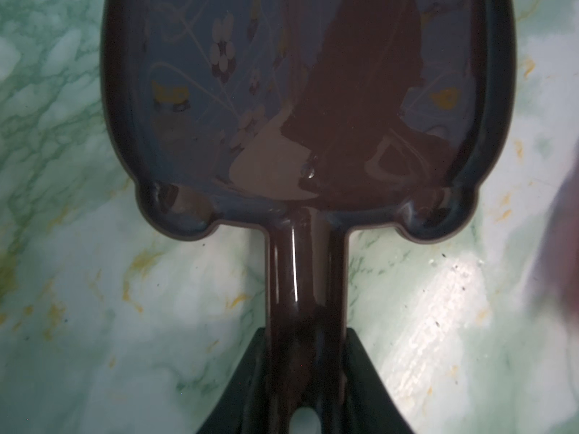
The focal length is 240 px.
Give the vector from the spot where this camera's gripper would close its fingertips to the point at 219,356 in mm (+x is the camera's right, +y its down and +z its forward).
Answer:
(-33, 7, 6)

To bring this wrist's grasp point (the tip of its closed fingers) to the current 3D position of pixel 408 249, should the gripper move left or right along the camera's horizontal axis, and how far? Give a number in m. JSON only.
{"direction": "right", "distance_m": 0.046}

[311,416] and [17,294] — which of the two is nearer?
[311,416]

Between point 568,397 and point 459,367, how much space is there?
46mm

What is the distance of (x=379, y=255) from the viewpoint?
0.336ft

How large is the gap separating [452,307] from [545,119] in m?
0.093

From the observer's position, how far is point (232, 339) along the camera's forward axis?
0.103 meters

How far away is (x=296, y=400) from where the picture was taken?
8.1 cm

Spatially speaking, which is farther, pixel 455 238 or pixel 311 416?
pixel 455 238

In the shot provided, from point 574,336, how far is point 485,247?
0.161 feet

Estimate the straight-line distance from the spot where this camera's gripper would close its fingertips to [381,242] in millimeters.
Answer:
49

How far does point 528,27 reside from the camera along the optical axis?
0.346ft

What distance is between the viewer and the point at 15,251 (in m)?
0.109

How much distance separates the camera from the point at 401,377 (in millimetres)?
99

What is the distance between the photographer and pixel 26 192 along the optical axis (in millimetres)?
110

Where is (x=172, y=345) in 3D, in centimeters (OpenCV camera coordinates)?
(-4.6, 4.8, 10.4)

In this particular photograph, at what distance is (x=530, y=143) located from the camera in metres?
0.102

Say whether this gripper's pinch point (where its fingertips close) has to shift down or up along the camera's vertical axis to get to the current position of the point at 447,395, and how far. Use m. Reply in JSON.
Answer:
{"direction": "down", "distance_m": 0.022}

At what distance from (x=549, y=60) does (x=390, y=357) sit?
0.489 feet

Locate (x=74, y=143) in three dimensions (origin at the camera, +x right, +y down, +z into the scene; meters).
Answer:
(-0.094, -0.030, 0.110)

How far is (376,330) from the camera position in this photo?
0.330ft

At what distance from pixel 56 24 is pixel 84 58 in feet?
0.070

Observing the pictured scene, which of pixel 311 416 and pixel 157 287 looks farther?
pixel 157 287

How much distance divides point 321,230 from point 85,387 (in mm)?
109

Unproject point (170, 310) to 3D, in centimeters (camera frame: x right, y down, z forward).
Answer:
(-4.8, 3.5, 10.5)
